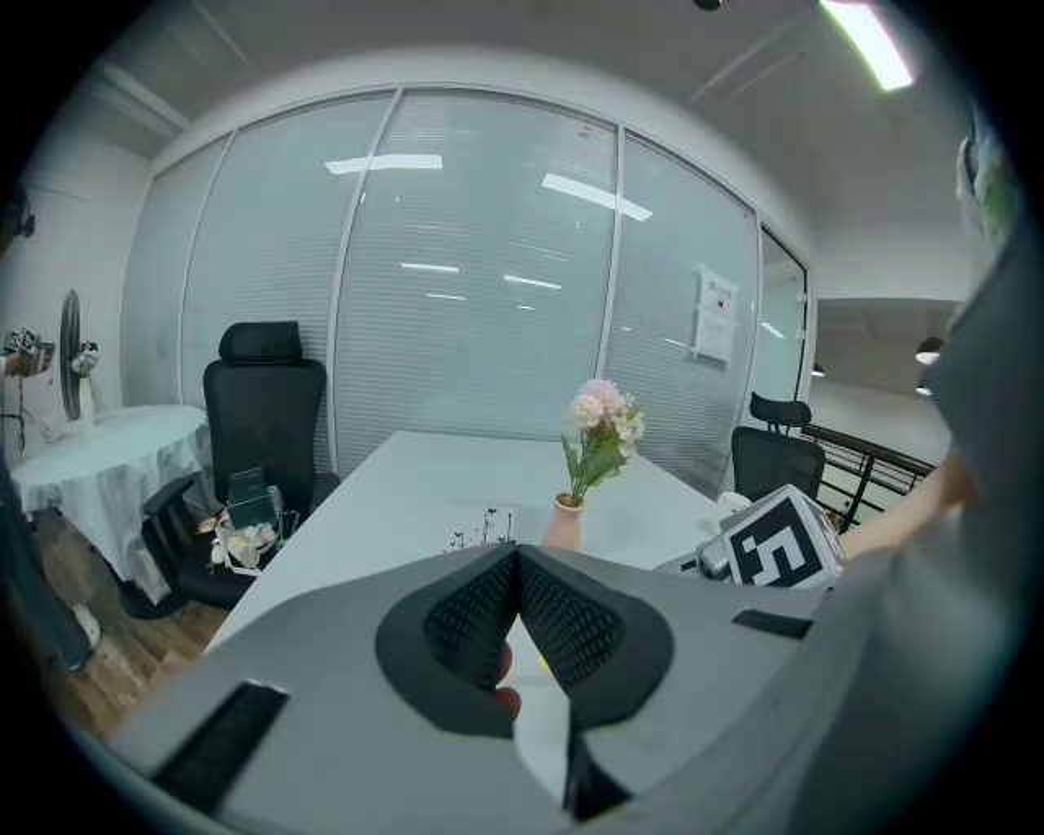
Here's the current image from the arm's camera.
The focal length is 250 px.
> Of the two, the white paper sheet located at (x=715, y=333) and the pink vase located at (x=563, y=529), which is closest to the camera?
the pink vase
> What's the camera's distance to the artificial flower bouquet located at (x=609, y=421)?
0.306 m
